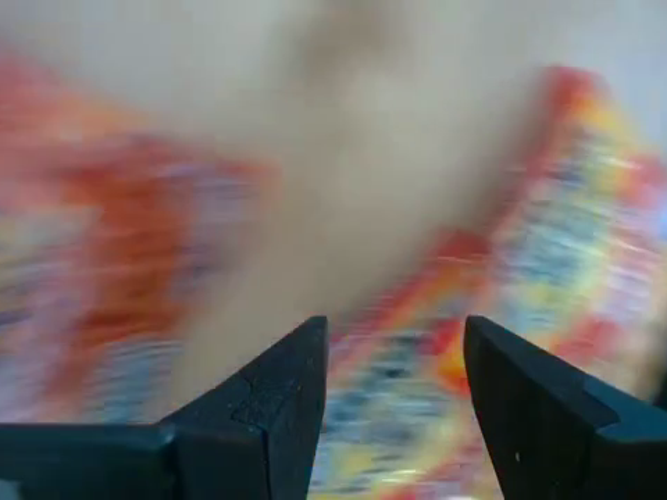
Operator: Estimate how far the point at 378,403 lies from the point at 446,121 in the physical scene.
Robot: 115 mm
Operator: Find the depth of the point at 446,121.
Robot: 184 mm
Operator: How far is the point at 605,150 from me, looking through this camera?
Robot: 179 mm
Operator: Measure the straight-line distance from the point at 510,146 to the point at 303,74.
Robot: 96 mm
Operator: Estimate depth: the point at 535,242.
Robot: 166 mm
